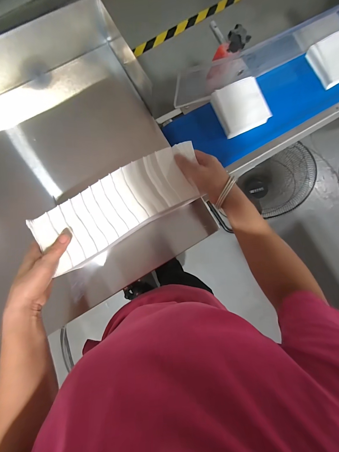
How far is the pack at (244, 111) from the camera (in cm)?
48.9
